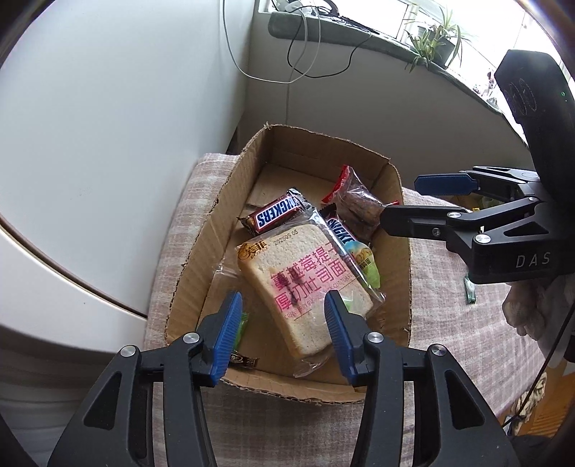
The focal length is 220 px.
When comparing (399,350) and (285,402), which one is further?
(285,402)

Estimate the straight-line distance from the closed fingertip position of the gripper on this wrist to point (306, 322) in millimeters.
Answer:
42

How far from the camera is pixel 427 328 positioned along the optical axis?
205 millimetres

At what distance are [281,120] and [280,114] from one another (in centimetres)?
2.0

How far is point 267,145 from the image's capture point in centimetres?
26.0

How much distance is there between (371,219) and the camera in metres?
0.221

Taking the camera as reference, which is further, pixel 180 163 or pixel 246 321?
pixel 180 163

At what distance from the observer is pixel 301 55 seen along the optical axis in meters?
0.423

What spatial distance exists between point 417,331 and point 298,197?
0.206 metres

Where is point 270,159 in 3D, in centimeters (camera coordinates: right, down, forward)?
(-1.8, -10.5, 28.0)

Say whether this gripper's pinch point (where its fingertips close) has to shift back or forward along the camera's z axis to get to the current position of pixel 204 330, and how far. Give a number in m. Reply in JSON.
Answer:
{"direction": "back", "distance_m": 0.049}

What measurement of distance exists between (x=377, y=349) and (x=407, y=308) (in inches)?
4.38

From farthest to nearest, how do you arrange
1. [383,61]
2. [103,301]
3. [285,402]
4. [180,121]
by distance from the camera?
[383,61] → [180,121] → [285,402] → [103,301]

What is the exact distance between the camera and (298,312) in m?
0.159

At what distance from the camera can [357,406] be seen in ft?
0.513

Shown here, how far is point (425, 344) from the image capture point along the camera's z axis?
0.636 ft

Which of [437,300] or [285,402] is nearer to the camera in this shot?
[285,402]

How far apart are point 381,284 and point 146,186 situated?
0.242m

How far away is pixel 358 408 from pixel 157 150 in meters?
0.317

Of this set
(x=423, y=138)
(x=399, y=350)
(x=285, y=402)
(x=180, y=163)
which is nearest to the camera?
(x=399, y=350)

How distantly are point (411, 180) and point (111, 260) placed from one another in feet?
3.071

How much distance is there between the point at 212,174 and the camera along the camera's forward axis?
0.880 feet

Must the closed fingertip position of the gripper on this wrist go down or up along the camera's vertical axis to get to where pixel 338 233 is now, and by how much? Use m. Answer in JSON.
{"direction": "up", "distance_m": 0.040}

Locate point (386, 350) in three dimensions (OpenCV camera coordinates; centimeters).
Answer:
(3.6, 3.9, 6.3)

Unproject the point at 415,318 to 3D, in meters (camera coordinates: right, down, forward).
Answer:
(0.153, 0.092, 0.209)

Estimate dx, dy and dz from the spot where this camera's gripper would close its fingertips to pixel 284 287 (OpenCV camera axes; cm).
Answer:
(0.1, 0.3, 3.8)

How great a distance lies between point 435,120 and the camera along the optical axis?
51.7 centimetres
